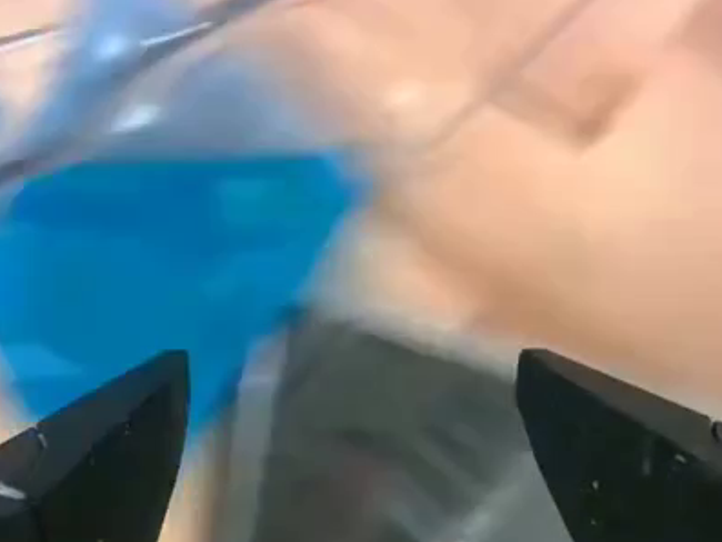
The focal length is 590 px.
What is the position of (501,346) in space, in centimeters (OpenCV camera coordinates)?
(3.4, 1.9, 15.1)

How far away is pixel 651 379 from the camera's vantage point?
0.135 meters

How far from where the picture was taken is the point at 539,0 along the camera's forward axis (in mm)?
142

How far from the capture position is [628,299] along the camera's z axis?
137mm

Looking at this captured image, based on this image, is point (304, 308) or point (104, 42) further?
point (104, 42)

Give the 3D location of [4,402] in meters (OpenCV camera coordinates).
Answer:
(-0.166, 0.061, 0.261)

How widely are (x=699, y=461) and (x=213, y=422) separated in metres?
0.159

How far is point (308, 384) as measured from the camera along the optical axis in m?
0.178

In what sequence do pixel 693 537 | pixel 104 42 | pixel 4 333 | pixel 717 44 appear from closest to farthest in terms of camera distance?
1. pixel 693 537
2. pixel 717 44
3. pixel 104 42
4. pixel 4 333

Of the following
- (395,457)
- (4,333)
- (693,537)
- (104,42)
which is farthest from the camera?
(4,333)

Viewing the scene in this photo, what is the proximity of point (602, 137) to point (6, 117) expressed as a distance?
238mm

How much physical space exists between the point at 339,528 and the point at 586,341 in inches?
3.58

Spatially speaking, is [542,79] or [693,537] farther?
[542,79]

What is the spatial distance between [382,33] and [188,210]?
0.086 meters

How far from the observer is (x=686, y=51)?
0.424ft

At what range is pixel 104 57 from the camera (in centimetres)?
21.4

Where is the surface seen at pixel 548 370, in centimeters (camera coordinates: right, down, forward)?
(3.1, 1.6, 10.1)

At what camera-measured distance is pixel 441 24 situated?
154 mm

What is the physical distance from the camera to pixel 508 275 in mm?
149

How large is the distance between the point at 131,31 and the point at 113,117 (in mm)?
31

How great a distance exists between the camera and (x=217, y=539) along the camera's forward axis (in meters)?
0.200

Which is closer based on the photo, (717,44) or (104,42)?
(717,44)

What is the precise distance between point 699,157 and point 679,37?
25 millimetres
